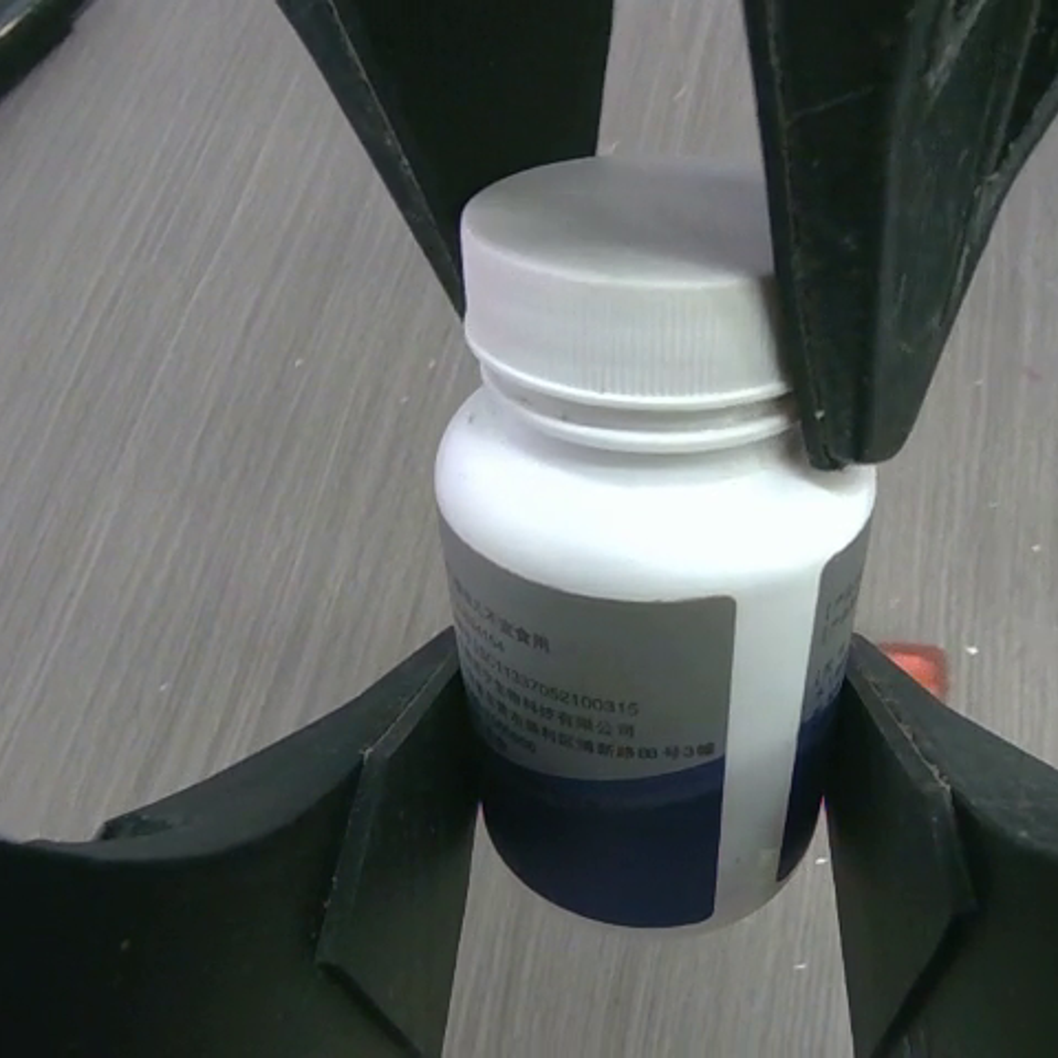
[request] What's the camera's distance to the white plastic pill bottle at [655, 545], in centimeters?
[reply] About 9.0 cm.
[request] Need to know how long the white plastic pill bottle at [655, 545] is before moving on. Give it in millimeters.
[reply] About 90 mm.
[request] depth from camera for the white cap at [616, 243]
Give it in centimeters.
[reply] About 8.5 cm.
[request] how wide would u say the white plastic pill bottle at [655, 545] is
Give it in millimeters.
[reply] About 44 mm.
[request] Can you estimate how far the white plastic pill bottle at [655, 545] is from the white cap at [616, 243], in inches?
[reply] About 1.1 in.
